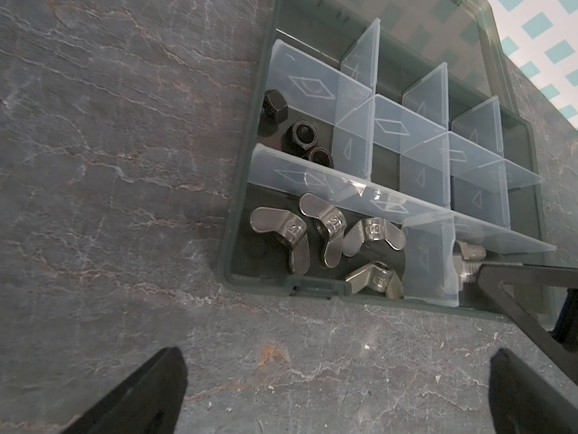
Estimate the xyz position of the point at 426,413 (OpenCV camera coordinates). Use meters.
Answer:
(0.110, 0.144, 0.241)

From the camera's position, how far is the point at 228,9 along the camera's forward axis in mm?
237

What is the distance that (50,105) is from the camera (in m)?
0.185

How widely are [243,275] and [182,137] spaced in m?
0.092

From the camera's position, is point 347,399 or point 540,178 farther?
point 540,178

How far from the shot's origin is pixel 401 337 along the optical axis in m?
0.244

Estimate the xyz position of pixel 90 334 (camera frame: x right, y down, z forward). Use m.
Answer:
(-0.097, 0.054, 0.175)

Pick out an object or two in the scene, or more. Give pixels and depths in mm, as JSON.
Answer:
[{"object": "dark grey organizer box", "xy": [242, 192], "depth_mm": 165}]

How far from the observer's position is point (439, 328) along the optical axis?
261 mm

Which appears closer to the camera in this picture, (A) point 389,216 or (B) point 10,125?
(B) point 10,125

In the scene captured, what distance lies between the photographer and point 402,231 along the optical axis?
24.9cm

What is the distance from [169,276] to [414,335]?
191 mm

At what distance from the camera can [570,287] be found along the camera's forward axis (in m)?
0.165

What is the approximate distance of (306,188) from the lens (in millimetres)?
206

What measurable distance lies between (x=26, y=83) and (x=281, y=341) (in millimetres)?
198

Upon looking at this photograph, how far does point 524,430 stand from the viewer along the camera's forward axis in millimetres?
70

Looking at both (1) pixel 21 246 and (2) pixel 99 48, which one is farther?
(2) pixel 99 48

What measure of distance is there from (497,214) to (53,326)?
306 millimetres
